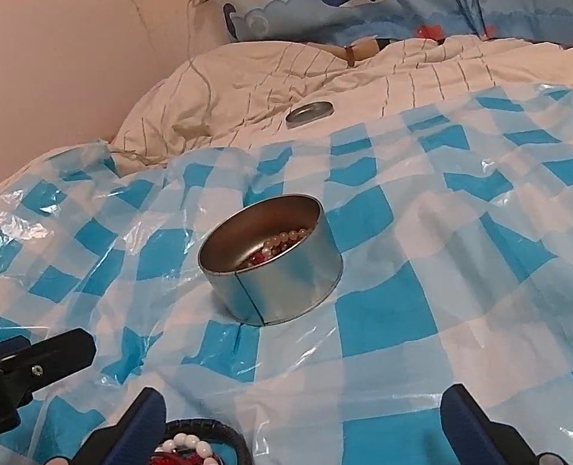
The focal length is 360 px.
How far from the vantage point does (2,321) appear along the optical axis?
315 millimetres

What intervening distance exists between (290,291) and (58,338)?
0.485 ft

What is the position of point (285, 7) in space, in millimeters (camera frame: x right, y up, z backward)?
(-12, 716, -977)

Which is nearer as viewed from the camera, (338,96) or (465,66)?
(465,66)

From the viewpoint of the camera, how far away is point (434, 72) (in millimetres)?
669

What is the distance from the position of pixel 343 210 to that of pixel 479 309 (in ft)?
0.544

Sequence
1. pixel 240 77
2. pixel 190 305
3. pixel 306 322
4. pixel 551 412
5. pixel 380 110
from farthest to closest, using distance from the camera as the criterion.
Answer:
1. pixel 240 77
2. pixel 380 110
3. pixel 190 305
4. pixel 306 322
5. pixel 551 412

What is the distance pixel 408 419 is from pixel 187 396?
139 mm

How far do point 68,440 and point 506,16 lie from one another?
1.180 meters

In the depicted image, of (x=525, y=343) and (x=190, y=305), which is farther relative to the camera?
(x=190, y=305)

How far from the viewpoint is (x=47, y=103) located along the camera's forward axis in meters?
0.817

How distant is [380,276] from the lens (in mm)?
234

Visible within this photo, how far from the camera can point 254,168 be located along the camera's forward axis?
1.604ft

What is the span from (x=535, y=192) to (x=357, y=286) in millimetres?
155

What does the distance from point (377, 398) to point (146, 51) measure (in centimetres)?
140.4

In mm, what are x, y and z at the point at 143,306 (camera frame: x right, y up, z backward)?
(-135, -65, -315)

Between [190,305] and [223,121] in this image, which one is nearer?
[190,305]

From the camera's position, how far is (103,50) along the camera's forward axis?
99.9 centimetres

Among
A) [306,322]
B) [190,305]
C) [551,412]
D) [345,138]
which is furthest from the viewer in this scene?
[345,138]

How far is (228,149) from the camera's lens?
0.492 m

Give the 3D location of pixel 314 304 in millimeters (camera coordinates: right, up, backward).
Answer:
(19, -49, -244)

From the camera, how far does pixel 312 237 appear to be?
235mm

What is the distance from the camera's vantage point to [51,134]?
83.1 centimetres
